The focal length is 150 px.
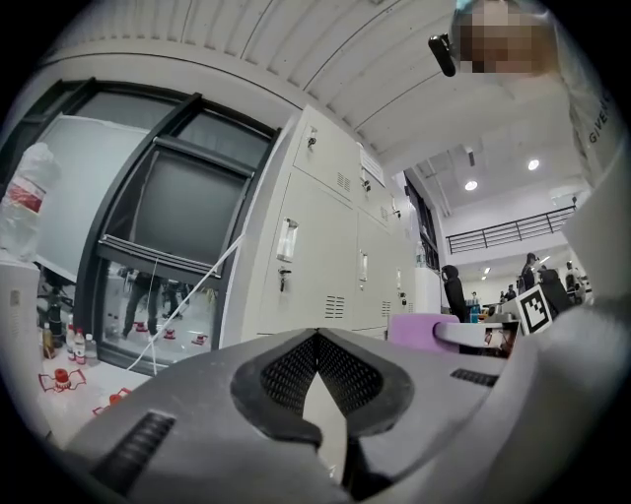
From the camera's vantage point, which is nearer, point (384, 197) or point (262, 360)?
point (262, 360)

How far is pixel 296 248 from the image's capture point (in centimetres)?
36.9

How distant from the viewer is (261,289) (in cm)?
30.0

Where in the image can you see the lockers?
[315, 267]

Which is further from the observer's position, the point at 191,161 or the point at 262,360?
the point at 191,161

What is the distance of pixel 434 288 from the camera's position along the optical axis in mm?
922

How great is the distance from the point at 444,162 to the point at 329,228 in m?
5.331

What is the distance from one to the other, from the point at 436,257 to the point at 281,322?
5.628m

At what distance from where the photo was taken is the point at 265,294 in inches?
11.92

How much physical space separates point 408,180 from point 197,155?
16.661 feet

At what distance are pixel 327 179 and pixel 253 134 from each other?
1.461 m

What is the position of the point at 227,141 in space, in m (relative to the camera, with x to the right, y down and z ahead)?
(-0.860, -1.065, 1.099)

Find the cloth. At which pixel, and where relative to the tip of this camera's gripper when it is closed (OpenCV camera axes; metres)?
(424,330), offset (0.153, 0.065, 0.071)

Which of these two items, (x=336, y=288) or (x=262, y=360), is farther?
(x=336, y=288)

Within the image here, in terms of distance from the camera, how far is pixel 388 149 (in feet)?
5.379

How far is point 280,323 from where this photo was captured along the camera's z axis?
1.011ft

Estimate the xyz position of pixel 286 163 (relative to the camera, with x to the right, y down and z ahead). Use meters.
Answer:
(-0.091, -0.263, 0.399)

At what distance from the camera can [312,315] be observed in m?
0.360

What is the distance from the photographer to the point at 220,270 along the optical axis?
2.727ft
